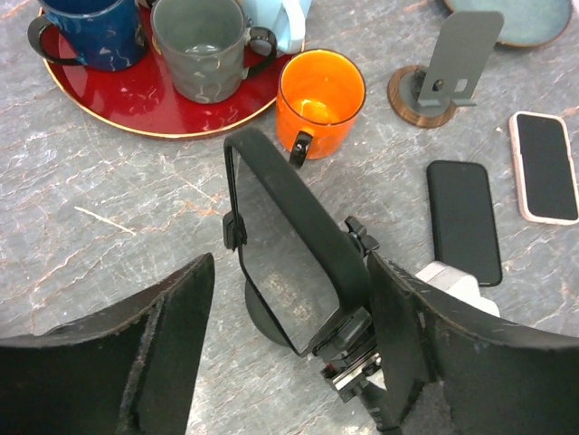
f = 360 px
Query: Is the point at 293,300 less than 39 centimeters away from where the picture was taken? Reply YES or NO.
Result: YES
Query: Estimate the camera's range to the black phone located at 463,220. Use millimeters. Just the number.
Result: 408
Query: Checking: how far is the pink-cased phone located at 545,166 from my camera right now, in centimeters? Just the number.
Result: 44.7
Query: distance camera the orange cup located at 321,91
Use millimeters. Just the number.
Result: 407
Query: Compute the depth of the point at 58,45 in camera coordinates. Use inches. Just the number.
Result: 16.1
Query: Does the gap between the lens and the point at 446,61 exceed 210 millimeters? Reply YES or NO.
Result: YES
